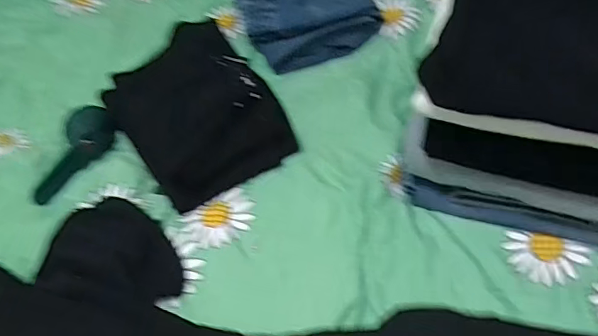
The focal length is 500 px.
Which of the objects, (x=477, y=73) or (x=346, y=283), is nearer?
(x=477, y=73)

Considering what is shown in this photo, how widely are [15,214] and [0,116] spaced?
17.7 centimetres

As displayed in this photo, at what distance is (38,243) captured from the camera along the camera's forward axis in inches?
26.68

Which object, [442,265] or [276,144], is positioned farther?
[276,144]

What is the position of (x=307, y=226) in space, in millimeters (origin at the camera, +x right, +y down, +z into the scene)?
(12, 77, 663)

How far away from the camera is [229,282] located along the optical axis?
2.082 ft

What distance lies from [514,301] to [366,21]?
49.2cm

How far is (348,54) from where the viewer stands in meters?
0.81

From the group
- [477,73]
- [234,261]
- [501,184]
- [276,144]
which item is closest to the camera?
[477,73]

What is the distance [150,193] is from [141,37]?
0.31 m

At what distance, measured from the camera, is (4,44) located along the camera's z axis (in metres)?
0.90

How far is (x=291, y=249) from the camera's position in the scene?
65.0 centimetres

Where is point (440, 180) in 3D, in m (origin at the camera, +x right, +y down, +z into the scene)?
(0.176, 0.016, 0.606)

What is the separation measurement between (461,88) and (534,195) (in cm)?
18.3

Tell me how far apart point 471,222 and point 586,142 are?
0.19 meters

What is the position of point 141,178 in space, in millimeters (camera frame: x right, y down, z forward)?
(-224, 14, 732)

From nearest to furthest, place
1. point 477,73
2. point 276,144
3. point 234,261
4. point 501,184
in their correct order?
1. point 477,73
2. point 501,184
3. point 234,261
4. point 276,144

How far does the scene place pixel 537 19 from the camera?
1.505ft

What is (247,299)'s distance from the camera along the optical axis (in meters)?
0.62

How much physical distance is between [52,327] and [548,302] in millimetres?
581

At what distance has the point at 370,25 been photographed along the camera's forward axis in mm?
818

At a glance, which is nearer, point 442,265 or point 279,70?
point 442,265

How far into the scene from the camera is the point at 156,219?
692 millimetres
